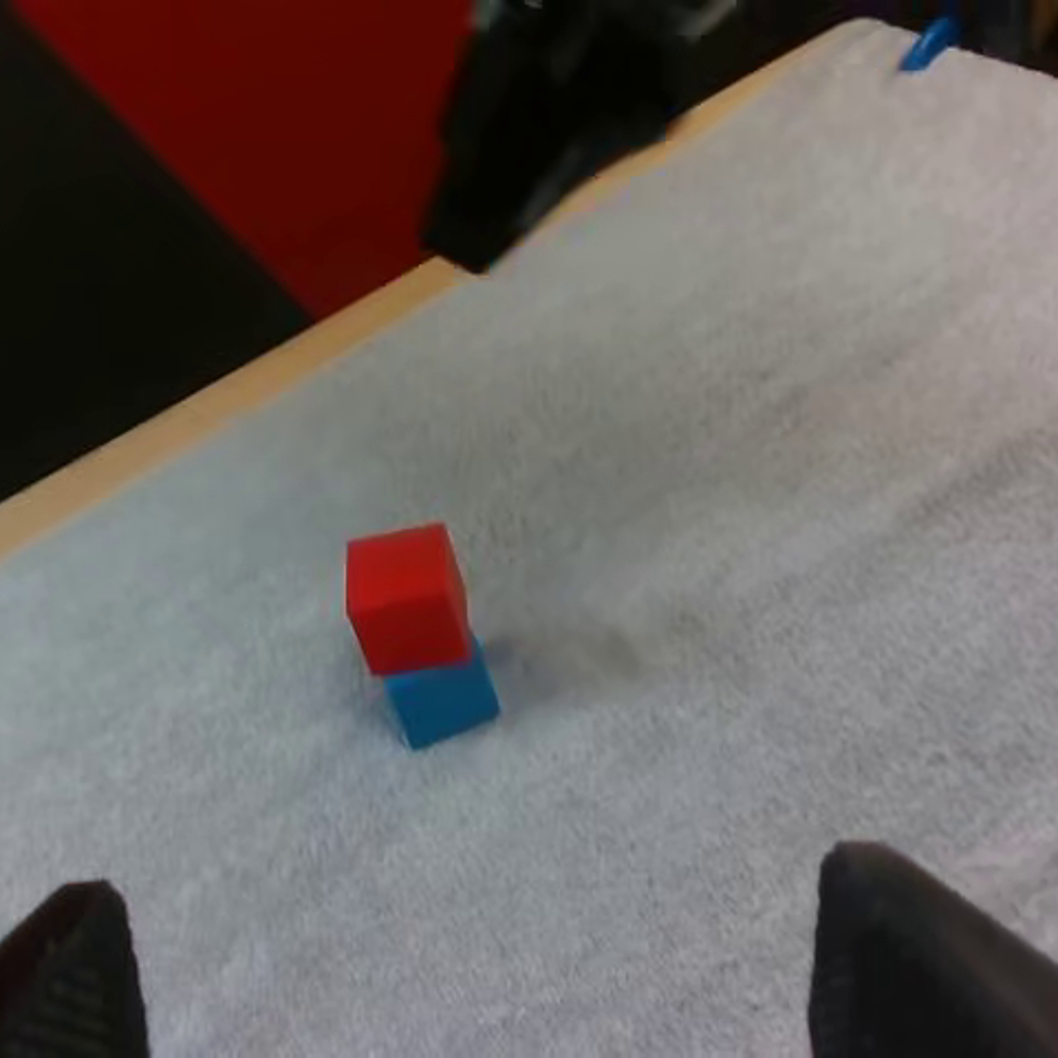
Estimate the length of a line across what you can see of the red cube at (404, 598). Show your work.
Real size ~ 5.2 cm
Opposite edges: (392, 534), (419, 668)
Size in pixels = sqrt((419 - 392)**2 + (668 - 534)**2) = 137 px
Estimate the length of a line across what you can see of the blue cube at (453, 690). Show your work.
Real size ~ 3.9 cm
Opposite edges: (395, 714), (487, 677)
Size in pixels = sqrt((487 - 395)**2 + (714 - 677)**2) = 99 px
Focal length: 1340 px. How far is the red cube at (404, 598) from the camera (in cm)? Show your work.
Depth = focal length * real size / size in pixels = 1340 * 5.2 / 137 = 50.9 cm
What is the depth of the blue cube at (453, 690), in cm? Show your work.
Depth = focal length * real size / size in pixels = 1340 * 3.9 / 99 = 52.8 cm
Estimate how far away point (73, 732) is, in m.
0.588
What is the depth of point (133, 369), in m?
0.976
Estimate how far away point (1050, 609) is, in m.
0.517
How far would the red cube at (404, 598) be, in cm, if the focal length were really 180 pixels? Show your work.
Depth = focal length * real size / size in pixels = 180 * 5.2 / 137 = 6.8 cm
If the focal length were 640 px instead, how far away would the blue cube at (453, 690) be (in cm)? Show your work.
Depth = focal length * real size / size in pixels = 640 * 3.9 / 99 = 25.2 cm
